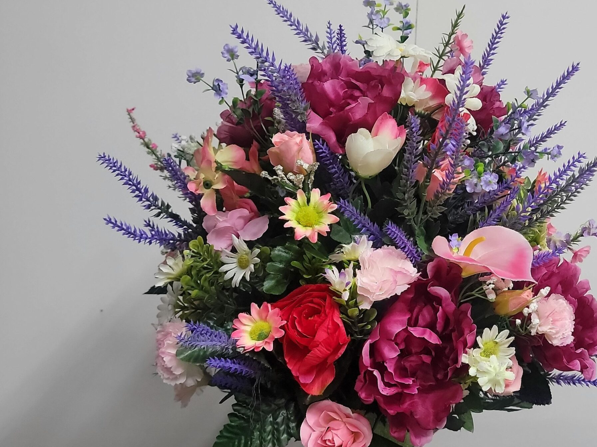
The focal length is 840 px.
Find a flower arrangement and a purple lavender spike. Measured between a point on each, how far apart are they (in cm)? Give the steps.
Flower arrangement: pixel (372, 246), depth ~ 71.6 cm
Purple lavender spike: pixel (142, 192), depth ~ 80.0 cm
Difference in the image plane ~ 22.6 cm
Depth difference = 80.0 - 71.6 = 8.4 cm
Distance = sqrt(difference in the image plane**2 + depth difference**2) = sqrt(22.6**2 + 8.4**2) = 24.1 cm
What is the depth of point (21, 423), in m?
1.141
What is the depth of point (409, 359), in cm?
68.5
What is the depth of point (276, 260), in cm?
71.5
